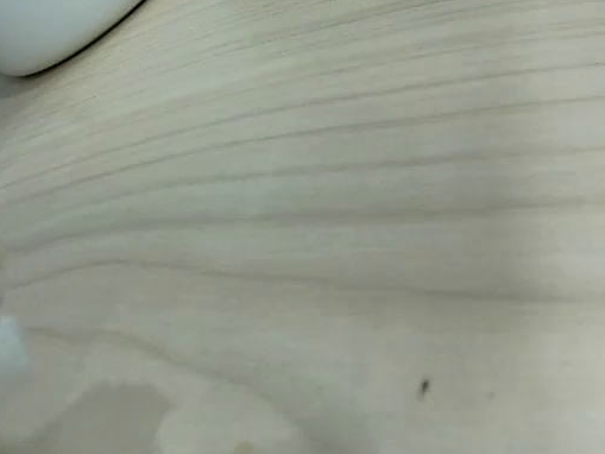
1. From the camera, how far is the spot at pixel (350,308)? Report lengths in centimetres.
8.5 centimetres.
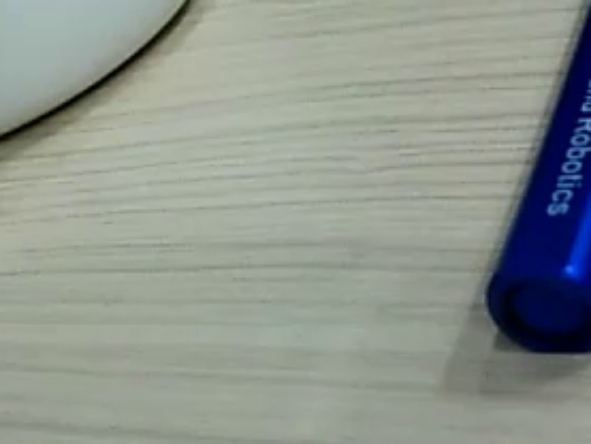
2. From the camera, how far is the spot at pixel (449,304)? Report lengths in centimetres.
12.1 centimetres.
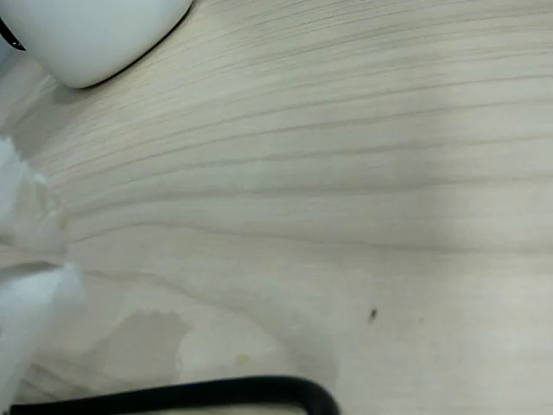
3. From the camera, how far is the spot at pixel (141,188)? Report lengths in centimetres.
12.4 centimetres.
